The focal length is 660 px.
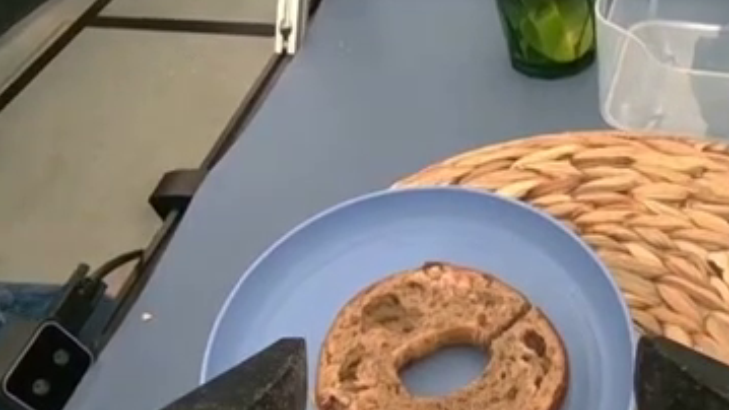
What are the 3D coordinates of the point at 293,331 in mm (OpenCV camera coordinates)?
(-35, 64, 330)

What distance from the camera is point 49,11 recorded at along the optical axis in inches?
100.99

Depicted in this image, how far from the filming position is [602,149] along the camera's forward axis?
1.282 feet

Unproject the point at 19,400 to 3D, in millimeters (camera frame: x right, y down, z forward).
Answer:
(-171, 98, 329)

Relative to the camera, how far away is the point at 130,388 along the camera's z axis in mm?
359

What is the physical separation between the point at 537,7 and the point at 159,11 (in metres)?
2.215

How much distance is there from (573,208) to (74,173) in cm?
170.2

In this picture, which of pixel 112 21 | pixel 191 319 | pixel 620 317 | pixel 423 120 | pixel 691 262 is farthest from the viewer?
pixel 112 21

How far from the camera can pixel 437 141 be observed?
43.9cm

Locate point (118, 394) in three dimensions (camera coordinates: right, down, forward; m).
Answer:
(-0.133, 0.104, 0.358)

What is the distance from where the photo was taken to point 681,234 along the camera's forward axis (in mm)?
340

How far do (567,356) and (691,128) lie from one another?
0.598 feet

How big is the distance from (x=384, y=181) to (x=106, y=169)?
1.534 meters

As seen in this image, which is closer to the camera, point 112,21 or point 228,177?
point 228,177

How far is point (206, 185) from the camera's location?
0.457 meters

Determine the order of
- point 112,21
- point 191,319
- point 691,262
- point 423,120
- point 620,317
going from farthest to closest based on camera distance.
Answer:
point 112,21, point 423,120, point 191,319, point 691,262, point 620,317

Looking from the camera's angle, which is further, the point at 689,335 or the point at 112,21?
the point at 112,21

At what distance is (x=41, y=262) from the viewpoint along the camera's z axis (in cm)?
158.3

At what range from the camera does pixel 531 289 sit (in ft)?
1.038

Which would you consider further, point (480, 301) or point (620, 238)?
point (620, 238)

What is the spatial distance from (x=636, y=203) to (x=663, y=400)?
0.291 m

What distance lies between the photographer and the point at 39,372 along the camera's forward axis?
340mm

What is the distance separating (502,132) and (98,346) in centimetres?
28.1
